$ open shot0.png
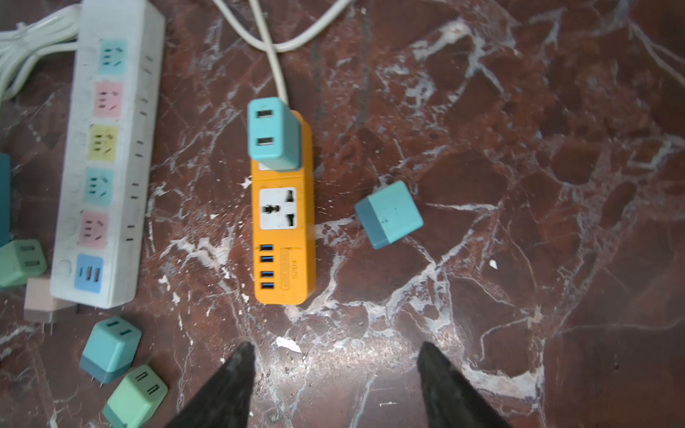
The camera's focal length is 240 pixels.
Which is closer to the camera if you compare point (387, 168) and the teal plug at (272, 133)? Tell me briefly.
It looks like the teal plug at (272, 133) is nearer.
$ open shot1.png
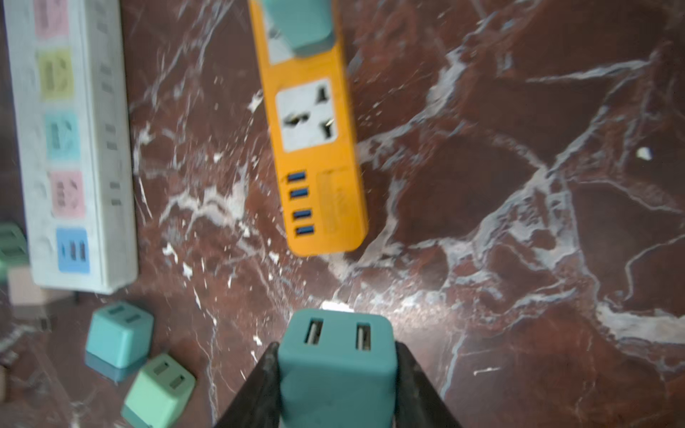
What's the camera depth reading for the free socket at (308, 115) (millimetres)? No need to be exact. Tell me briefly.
145 millimeters or so.
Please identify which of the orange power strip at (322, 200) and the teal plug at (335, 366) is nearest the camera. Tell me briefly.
Closer: the teal plug
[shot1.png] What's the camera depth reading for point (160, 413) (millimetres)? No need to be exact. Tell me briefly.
Roughly 192 millimeters.
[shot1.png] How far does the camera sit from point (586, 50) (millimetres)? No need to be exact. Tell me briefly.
It's roughly 138 millimeters from the lens.
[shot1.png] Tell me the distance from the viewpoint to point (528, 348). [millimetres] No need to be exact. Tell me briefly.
Around 156 millimeters.
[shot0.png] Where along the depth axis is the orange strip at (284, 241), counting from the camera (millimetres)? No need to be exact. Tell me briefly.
Its depth is about 212 millimeters.
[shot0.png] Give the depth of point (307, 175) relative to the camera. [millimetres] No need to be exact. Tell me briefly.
The camera is 222 millimeters from point (307, 175).
